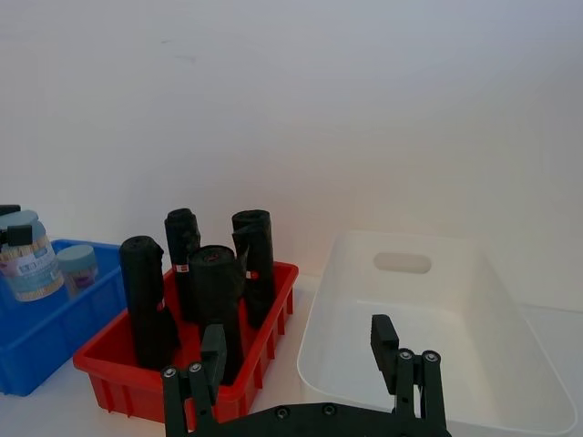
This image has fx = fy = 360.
**Question:** Estimate the camera's range to point [56, 63].
1. 107.9 cm
2. 193.8 cm
3. 60.1 cm
4. 348.0 cm
**Answer:** 3. 60.1 cm

**Question:** If you measured from the camera, would point [134, 364] or point [326, 69] be closer?
1. point [326, 69]
2. point [134, 364]
**Answer:** 2. point [134, 364]

**Question:** Are the camera and point [259, 307] separated by more than 100 cm?
1. No
2. Yes
**Answer:** 1. No

**Question:** Report the depth value at point [166, 74].
1. 55.7 cm
2. 87.0 cm
**Answer:** 1. 55.7 cm

**Question:** How far does point [288, 75] lie from the point of view of this shot?
1. 110.5 cm
2. 23.3 cm
3. 50.8 cm
4. 240.6 cm
**Answer:** 3. 50.8 cm

**Question:** How far from the camera would you say point [273, 157] is?
1. 56.1 cm
2. 26.4 cm
**Answer:** 1. 56.1 cm

**Question:** Estimate the true distance between point [259, 307] and point [56, 63].
1. 53.7 cm
2. 95.7 cm
**Answer:** 1. 53.7 cm

